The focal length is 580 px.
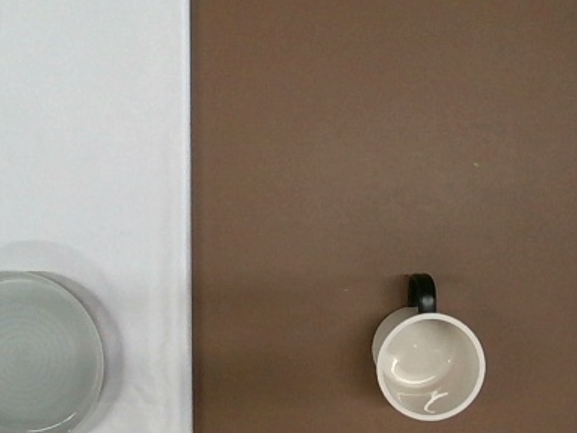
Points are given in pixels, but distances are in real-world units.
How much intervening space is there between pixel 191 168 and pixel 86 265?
0.15 meters

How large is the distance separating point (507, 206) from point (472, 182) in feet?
0.14

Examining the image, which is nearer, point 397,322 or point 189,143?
point 397,322

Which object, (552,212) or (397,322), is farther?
(552,212)

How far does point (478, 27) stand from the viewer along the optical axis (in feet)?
1.90

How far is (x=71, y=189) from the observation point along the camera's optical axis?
600mm

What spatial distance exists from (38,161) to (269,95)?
243 millimetres

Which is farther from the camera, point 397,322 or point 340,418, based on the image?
point 340,418

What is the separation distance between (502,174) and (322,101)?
0.632 feet

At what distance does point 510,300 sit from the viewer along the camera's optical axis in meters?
0.57

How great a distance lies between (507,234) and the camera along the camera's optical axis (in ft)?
1.88

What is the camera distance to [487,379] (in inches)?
22.58

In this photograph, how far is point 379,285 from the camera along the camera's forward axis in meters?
0.58

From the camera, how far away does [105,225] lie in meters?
0.60

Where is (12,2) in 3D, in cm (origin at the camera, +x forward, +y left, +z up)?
(60.6, 27.4, 21.2)

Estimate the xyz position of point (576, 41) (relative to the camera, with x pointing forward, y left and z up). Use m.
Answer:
(0.572, -0.282, 0.171)

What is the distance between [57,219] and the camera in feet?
1.97

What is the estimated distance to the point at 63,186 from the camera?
0.60m

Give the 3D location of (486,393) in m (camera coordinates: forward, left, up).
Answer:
(0.573, -0.203, -0.181)

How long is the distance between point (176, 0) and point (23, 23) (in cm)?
15.5

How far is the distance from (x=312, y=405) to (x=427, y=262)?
188mm
